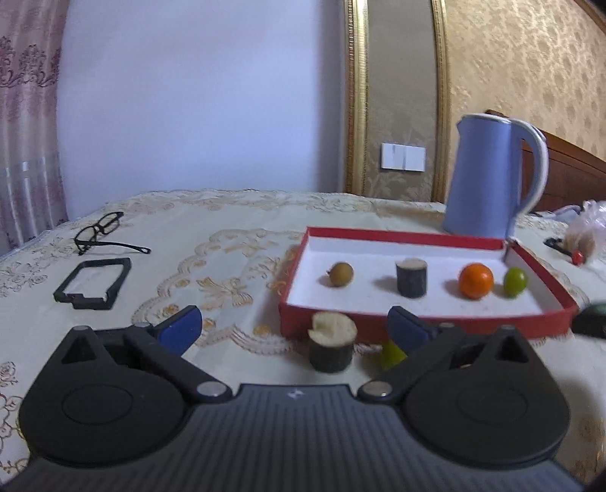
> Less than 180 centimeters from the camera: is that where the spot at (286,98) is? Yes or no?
Yes.
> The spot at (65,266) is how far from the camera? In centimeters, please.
31.7 centimeters.
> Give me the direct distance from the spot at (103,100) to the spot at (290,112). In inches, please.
30.2 inches.
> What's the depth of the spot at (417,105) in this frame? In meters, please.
0.853 meters.
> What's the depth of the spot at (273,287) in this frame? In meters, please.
0.295 meters.
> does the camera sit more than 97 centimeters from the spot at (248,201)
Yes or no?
No.
